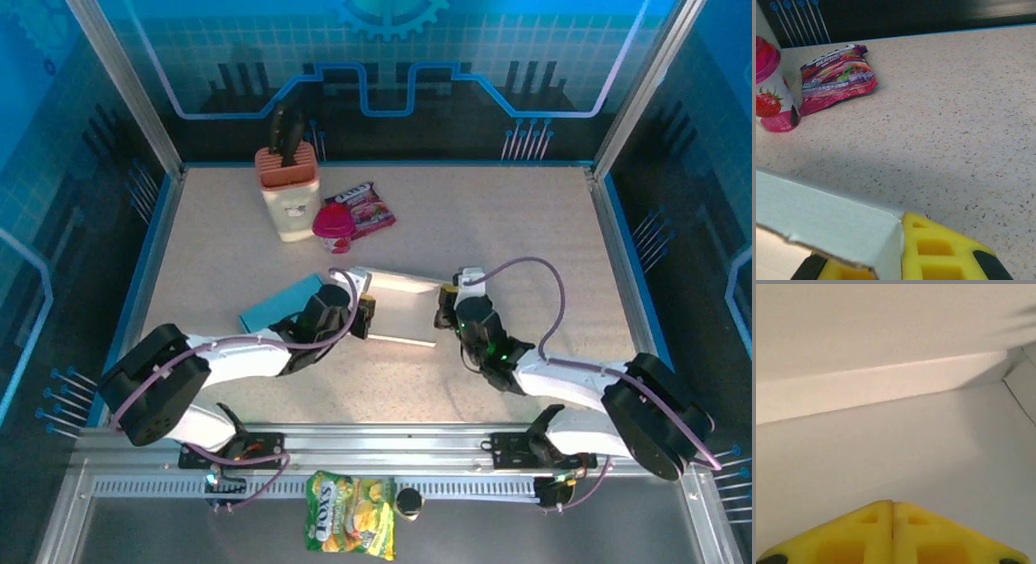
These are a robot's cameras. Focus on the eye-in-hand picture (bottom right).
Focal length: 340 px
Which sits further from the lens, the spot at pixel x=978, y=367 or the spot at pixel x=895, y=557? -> The spot at pixel x=978, y=367
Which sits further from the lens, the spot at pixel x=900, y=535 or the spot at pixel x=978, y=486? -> The spot at pixel x=978, y=486
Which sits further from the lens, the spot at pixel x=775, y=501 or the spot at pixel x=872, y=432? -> The spot at pixel x=872, y=432
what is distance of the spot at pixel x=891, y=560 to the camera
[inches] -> 2.5 in
